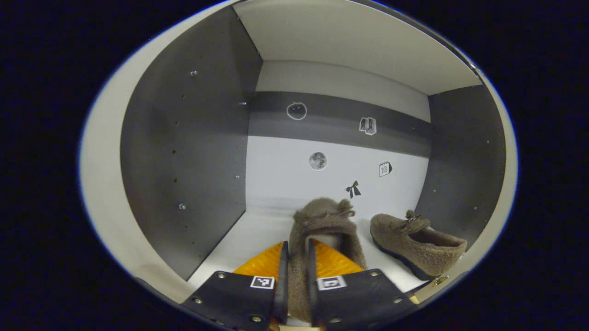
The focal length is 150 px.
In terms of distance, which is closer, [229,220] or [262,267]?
[262,267]

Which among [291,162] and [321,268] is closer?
[321,268]

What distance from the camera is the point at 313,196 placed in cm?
31.7

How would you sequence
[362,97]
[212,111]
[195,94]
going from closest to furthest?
[195,94], [212,111], [362,97]

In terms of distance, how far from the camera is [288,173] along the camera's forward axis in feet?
1.01

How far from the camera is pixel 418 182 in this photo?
312 millimetres

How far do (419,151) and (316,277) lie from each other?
422 millimetres

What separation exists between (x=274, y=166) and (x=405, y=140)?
13.17 inches

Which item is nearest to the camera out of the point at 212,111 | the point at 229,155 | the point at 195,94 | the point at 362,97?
the point at 195,94

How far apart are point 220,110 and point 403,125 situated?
1.312 feet

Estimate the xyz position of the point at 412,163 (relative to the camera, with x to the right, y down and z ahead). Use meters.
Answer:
(0.314, -0.010, 0.303)

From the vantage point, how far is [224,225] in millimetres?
226

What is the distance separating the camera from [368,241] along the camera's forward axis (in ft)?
0.79

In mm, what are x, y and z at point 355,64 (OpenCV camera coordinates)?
(152, -291, 257)

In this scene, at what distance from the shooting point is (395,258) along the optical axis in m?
0.16

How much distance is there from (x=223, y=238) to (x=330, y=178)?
256mm

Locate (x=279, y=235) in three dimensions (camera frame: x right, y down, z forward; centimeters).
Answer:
(-3.1, 15.7, 26.9)

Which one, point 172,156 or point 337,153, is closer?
point 172,156

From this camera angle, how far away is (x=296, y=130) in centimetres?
29.3

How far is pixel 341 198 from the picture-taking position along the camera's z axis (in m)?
0.32

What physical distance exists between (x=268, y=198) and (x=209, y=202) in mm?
157

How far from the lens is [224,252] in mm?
181

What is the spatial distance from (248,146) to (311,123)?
14.3 centimetres
